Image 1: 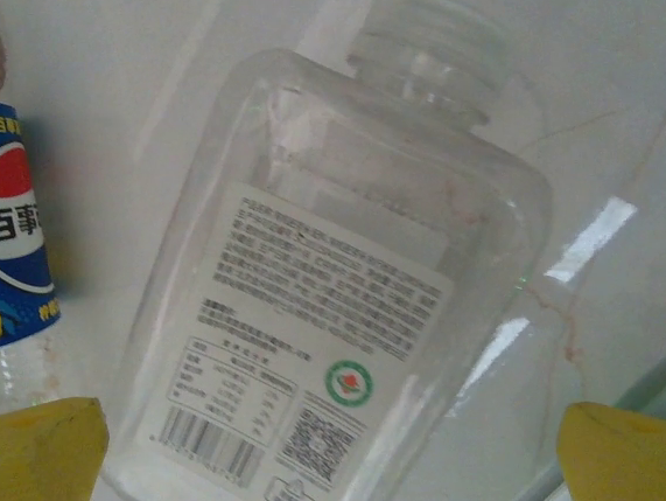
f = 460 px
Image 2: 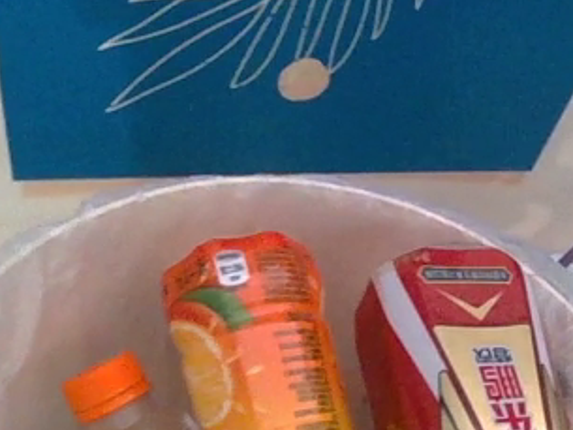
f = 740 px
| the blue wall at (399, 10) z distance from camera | 49.6 centimetres |
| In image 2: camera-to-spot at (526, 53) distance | 54.4 centimetres |
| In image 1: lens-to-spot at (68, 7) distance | 16.0 centimetres |
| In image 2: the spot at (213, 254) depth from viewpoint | 28.4 centimetres |
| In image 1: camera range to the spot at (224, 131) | 10.7 centimetres |
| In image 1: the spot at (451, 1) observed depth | 13.8 centimetres |
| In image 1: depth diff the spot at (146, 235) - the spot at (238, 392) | 5.0 centimetres |
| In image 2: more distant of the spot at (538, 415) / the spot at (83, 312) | the spot at (83, 312) |
